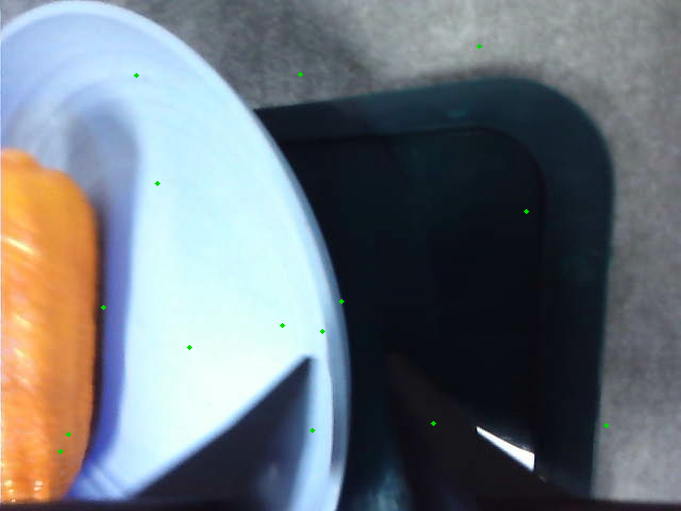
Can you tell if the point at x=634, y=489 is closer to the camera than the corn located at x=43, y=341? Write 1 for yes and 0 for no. 1
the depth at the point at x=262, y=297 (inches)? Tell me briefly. About 5 inches from the camera.
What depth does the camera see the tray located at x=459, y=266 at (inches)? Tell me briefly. 5 inches.
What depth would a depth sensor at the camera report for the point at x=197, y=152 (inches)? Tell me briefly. 6 inches.
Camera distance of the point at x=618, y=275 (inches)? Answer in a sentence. I'd say 4 inches.
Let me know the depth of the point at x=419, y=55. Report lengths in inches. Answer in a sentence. I'd estimate 5 inches.
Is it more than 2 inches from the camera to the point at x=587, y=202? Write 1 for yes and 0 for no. 1
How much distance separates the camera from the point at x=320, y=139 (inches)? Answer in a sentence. The camera is 5 inches from the point at x=320, y=139.
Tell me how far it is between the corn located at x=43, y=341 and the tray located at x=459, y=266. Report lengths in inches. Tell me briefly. Straight line: 5 inches.
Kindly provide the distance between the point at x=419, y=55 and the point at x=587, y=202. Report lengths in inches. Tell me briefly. Close to 2 inches.
